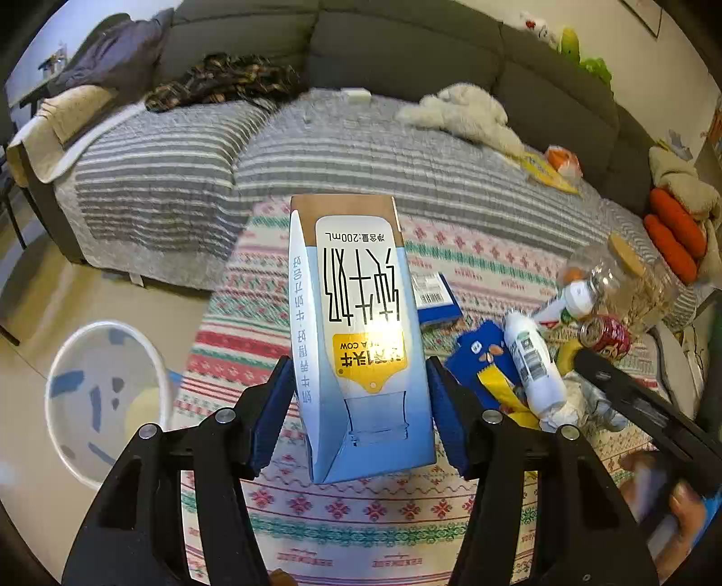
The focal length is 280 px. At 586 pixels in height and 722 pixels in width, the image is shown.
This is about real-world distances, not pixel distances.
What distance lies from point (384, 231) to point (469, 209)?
31.3 centimetres

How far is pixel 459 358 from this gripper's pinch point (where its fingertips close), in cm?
14.5

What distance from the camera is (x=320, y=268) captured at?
10.9cm

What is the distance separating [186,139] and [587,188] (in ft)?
3.60

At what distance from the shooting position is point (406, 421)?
9.6 cm

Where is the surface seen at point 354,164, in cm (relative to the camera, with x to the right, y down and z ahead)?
(-1.0, -18.3, 36.2)

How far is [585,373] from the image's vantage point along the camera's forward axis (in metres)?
0.14

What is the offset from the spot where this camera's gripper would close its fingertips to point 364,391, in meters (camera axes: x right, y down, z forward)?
(0.002, 0.001, -0.032)

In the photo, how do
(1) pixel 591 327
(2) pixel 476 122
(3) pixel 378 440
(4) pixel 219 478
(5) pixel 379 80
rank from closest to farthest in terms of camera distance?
(4) pixel 219 478, (3) pixel 378 440, (1) pixel 591 327, (2) pixel 476 122, (5) pixel 379 80

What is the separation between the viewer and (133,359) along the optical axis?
0.26 meters

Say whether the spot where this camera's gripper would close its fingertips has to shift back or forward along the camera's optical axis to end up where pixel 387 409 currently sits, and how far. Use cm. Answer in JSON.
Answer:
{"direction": "back", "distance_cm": 3.4}

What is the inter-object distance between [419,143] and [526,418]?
43.3 cm

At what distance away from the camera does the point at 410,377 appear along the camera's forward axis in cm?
10.3

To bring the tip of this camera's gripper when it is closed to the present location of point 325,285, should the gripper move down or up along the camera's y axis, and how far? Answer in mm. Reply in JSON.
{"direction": "up", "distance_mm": 38}

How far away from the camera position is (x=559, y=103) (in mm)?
584

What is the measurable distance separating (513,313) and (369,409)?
0.22m

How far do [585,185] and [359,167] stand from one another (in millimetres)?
835

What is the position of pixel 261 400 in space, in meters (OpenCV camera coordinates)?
(-0.033, 0.034, 0.083)

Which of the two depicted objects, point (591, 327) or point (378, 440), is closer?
point (378, 440)

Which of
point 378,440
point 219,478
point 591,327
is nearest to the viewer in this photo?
point 219,478

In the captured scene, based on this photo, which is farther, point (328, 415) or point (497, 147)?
point (497, 147)

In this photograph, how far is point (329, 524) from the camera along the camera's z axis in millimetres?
153

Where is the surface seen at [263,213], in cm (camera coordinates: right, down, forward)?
(-12.4, -10.3, 32.9)

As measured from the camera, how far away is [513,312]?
25.7 centimetres

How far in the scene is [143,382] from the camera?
27.8cm

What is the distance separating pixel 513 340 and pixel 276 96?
681 mm

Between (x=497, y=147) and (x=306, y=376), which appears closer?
(x=306, y=376)
